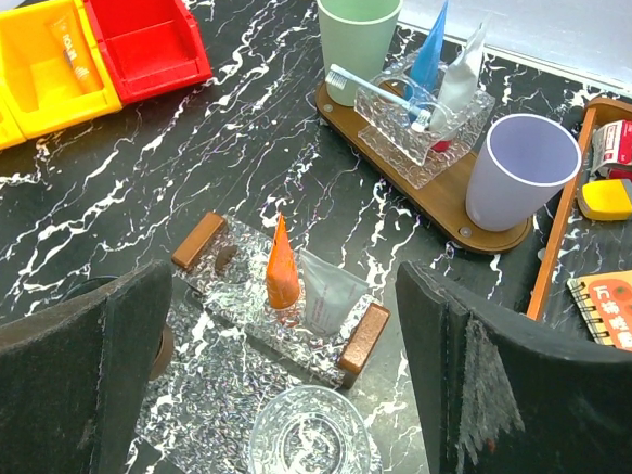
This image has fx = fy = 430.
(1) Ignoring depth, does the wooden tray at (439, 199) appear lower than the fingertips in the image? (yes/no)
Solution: No.
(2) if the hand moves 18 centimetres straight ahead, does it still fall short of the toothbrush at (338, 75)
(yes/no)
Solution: yes
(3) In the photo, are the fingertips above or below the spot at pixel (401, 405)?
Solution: The fingertips appear above the spot at pixel (401, 405) in the photo.
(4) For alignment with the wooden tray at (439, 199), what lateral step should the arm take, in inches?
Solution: That's 6.1 inches to the right.
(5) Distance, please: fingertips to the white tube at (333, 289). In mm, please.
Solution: 140 millimetres away.
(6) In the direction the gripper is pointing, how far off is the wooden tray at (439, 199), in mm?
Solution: 225 millimetres or so.
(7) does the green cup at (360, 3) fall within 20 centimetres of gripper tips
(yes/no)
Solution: no
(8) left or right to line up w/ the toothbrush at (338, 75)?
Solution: The toothbrush at (338, 75)? right.
